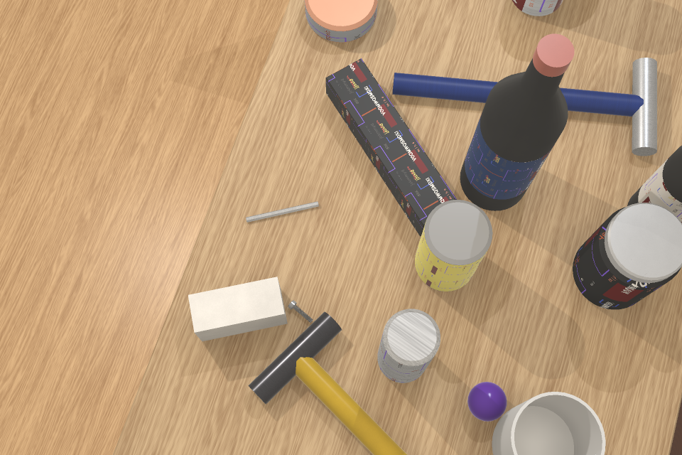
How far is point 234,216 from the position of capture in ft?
3.259

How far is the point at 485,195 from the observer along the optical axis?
0.957 m

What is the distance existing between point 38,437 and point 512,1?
1.185 meters

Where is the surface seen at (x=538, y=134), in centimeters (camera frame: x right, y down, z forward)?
(17.8, -8.4, 80.5)

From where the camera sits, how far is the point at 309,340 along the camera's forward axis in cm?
92.7

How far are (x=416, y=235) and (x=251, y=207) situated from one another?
0.186 m

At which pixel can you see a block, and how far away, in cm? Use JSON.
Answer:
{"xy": [237, 309], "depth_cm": 90.9}

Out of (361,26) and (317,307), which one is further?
(361,26)

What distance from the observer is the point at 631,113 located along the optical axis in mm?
1012

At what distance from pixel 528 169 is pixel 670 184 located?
138 mm

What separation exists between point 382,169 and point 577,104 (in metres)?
0.235

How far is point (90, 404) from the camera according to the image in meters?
1.692

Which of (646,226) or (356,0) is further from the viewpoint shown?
(356,0)

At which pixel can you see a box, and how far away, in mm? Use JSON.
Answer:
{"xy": [388, 142], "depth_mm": 975}

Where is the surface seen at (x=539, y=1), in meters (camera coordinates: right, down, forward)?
(0.228, -0.260, 1.029)

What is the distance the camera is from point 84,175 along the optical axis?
1826 mm

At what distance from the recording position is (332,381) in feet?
3.017

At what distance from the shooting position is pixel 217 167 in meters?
1.831

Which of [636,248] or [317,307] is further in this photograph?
[317,307]
